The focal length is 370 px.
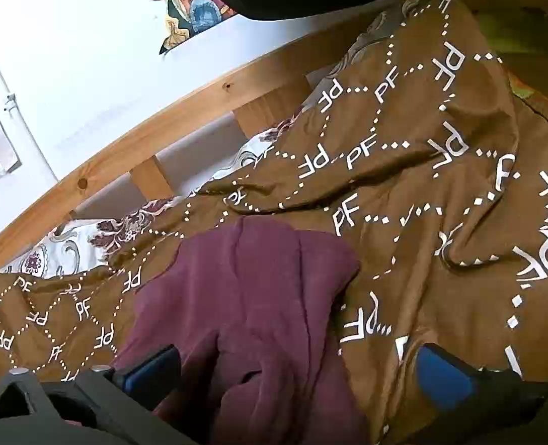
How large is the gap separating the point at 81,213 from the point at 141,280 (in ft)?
0.959

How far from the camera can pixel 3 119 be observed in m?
0.582

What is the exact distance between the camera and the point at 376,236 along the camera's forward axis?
0.259 m

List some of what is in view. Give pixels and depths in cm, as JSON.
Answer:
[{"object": "wooden bed rail", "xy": [118, 150], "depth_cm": 55.9}]

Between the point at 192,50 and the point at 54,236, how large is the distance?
1.277 feet

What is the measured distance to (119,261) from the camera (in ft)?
1.589

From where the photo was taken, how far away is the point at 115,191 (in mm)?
596

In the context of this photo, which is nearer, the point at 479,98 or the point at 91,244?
the point at 479,98

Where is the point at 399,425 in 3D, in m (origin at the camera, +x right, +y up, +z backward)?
(0.053, -0.087, -0.138)

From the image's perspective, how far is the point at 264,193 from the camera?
0.374 meters

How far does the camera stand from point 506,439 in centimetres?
5.0

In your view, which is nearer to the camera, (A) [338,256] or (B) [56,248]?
(A) [338,256]

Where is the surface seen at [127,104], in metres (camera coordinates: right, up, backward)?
(-0.253, 0.207, -0.595)

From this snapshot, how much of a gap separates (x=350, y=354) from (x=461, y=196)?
0.372 feet

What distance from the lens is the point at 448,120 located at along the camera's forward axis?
0.236 metres

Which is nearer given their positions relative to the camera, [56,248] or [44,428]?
[44,428]

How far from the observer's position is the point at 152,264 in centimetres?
40.4

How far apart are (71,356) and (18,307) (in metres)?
0.154
